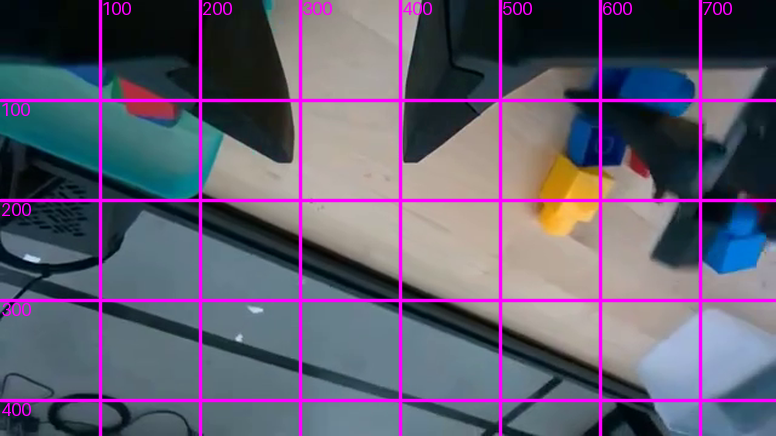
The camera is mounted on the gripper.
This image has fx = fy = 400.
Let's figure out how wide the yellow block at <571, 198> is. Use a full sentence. For the yellow block at <571, 198>, the width is 1.7 inches.
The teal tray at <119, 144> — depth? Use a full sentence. Relative to the camera, the teal tray at <119, 144> sits at a depth of 9.1 inches.
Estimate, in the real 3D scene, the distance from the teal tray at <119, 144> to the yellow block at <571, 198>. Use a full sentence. The estimated distance from the yellow block at <571, 198> to the teal tray at <119, 144> is 11.7 inches.
